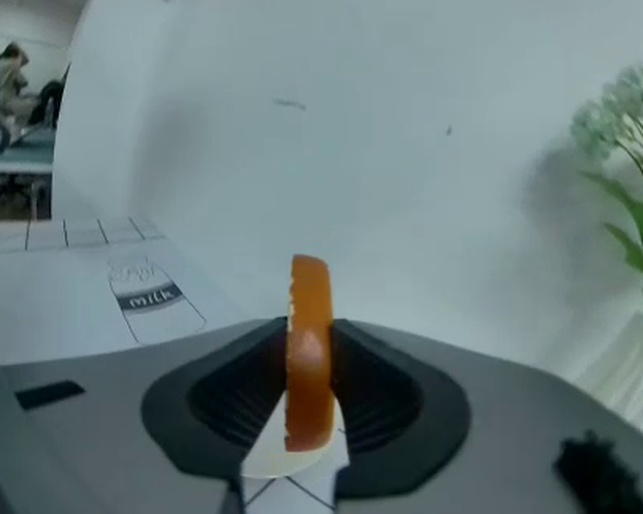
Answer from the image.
Operator: What's the distance from my viewpoint to the slice located at x=307, y=291 (inches)? Number only.
Robot: 4.7
Operator: How far into the scene is the spot at pixel x=124, y=84, counting from the camera (inches)? Number only.
Robot: 16.0
Operator: Has the spot at pixel x=138, y=137 got more than 30 in of space between it and the camera? Reply YES or NO.
Robot: NO.
